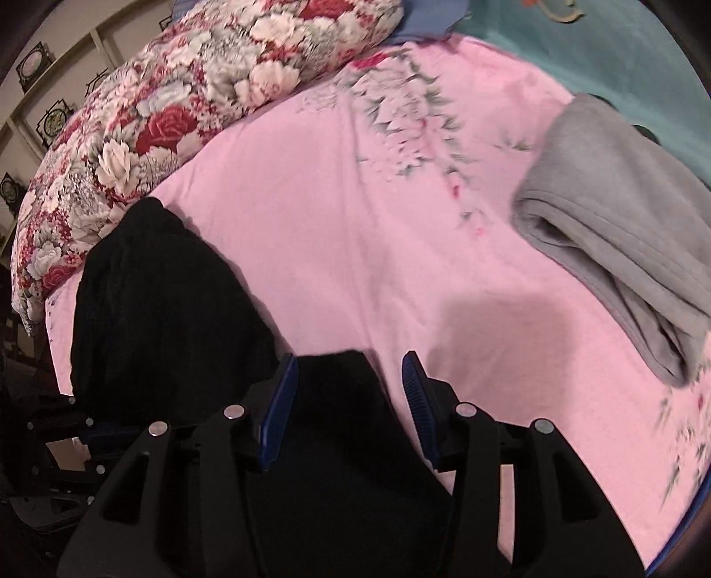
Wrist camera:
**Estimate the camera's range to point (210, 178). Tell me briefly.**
I'd estimate 10.1 inches.

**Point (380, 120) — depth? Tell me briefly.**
Estimated at 9.6 inches.

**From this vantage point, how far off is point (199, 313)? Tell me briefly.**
The camera is 6.9 inches from point (199, 313).

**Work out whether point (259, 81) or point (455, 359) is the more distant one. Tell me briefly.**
Probably point (259, 81).

